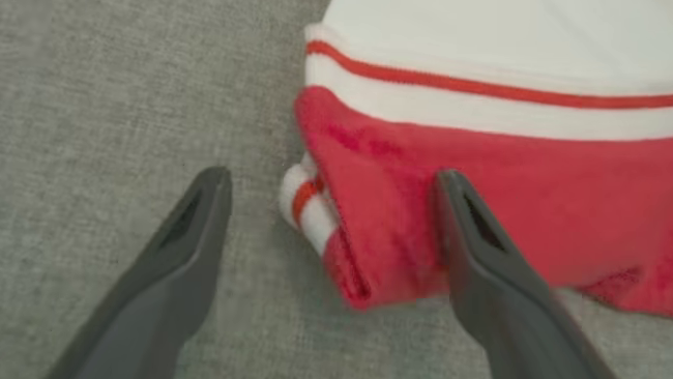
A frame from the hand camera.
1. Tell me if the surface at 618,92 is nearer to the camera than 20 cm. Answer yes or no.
Yes.
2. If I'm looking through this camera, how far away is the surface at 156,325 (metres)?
Roughly 0.072 m.
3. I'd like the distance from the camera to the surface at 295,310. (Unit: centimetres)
Roughly 11.1 cm.
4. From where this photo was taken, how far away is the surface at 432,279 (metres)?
Roughly 0.104 m.
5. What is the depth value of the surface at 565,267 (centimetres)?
Roughly 12.3 cm.
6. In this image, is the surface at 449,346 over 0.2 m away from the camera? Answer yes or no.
No.
